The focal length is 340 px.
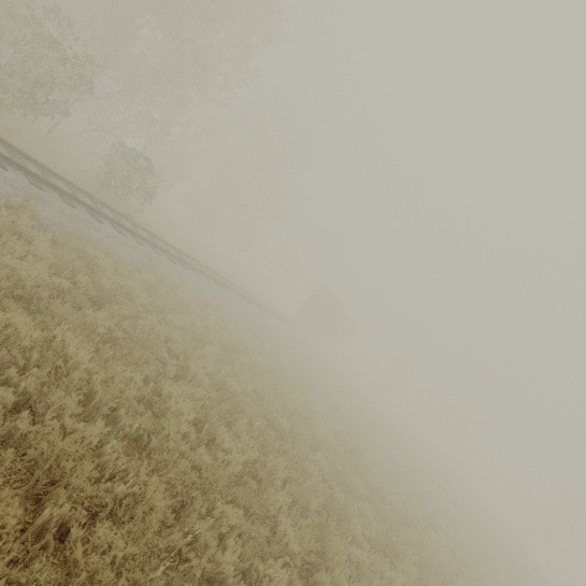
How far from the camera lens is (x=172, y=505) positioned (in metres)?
4.80

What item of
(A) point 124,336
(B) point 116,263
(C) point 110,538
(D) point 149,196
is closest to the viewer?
(C) point 110,538

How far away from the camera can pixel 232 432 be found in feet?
23.6

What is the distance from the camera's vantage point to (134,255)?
1196 cm

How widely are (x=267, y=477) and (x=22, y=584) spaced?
4.35m

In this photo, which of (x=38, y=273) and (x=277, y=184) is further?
(x=277, y=184)

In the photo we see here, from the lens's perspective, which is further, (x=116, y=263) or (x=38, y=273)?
(x=116, y=263)

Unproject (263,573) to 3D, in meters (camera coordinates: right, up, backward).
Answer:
(-0.41, -3.96, -4.88)

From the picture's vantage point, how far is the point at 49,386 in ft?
15.7

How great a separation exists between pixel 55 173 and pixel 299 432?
36.9ft

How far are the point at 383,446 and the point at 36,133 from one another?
78.8ft

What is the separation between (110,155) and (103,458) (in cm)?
1590

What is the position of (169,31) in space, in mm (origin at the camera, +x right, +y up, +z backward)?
(-6251, 13227, -17435)

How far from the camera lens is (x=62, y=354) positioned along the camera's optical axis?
5338 millimetres

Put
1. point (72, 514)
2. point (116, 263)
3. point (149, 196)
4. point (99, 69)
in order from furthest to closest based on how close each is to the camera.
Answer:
1. point (149, 196)
2. point (99, 69)
3. point (116, 263)
4. point (72, 514)

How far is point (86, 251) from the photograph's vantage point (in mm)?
8948

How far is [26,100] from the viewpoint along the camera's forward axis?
13.4 meters

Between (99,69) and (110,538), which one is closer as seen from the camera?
(110,538)

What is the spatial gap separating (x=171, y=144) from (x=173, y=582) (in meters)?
29.7

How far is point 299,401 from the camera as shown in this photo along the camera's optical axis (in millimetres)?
12438
